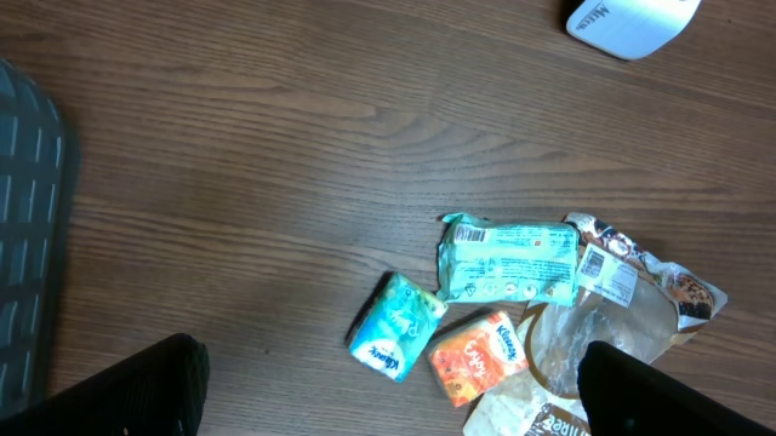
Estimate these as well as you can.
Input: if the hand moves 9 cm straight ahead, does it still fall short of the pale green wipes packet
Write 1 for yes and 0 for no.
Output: 1
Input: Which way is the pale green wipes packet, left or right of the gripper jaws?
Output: Right.
